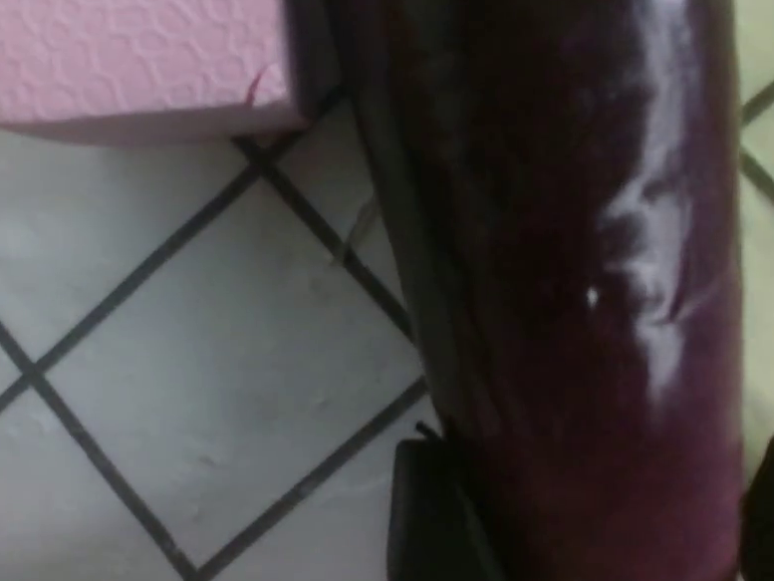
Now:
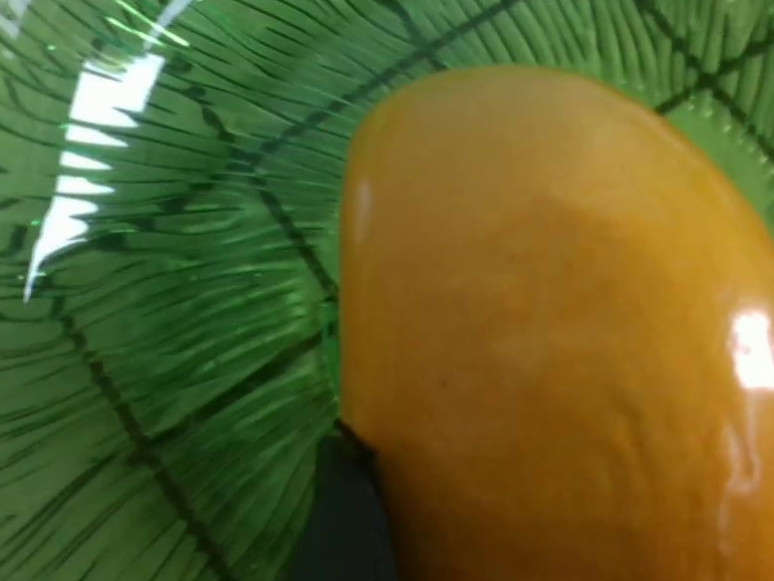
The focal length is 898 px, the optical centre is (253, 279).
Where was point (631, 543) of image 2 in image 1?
moved
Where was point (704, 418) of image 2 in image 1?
moved
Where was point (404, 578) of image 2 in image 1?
on the gripper
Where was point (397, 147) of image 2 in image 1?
out of view
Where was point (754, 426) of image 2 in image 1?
moved
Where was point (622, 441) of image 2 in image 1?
moved
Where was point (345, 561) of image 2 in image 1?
on the gripper
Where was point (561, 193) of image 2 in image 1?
out of view
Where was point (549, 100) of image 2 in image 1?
out of view
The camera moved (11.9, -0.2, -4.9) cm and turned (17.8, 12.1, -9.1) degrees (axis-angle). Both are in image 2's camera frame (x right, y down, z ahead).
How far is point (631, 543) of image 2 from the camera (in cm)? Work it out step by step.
In image 1: it moved, so can't triangulate
Depth ≈ 9.0 cm
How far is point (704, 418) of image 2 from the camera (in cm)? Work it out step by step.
In image 1: it moved, so can't triangulate
Depth ≈ 9.0 cm
